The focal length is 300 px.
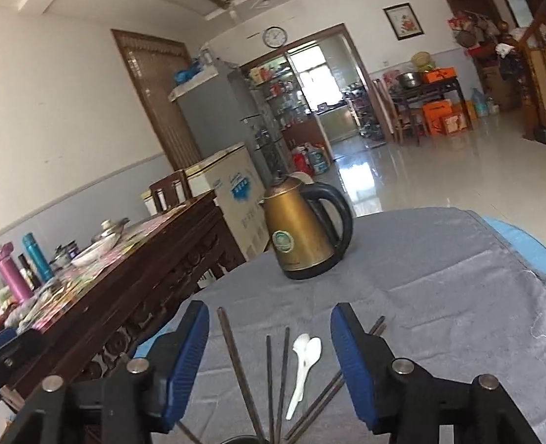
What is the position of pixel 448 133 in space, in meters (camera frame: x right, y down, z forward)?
(2.434, -1.237, 3.548)

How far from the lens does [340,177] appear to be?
3.696 m

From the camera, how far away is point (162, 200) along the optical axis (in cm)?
177.9

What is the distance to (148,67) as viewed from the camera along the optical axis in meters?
2.799

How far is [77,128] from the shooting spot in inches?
69.01

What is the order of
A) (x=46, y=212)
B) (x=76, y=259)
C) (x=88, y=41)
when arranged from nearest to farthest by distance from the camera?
1. (x=76, y=259)
2. (x=46, y=212)
3. (x=88, y=41)

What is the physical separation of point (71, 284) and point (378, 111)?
4690 millimetres

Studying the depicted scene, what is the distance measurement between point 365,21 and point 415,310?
4.823 meters

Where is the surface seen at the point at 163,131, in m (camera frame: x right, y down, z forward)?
(-1.078, -0.899, 2.764)

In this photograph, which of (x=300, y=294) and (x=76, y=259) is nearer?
(x=300, y=294)

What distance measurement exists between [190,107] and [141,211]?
1.492 meters

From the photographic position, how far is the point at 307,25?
3.992m

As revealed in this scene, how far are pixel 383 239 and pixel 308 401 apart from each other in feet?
1.419

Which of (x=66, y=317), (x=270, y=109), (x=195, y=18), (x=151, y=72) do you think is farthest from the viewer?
(x=270, y=109)

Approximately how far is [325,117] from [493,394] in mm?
5236

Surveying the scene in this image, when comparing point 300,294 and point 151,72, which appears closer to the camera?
point 300,294

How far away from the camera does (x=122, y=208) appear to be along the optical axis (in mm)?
2010

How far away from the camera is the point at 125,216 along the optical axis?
2.005 metres

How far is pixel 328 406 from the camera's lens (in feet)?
1.106

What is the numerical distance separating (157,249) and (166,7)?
325.8 cm

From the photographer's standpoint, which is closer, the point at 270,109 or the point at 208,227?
the point at 208,227

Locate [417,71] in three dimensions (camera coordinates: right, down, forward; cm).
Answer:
(213.9, -222.6, 368.7)

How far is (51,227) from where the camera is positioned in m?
1.405
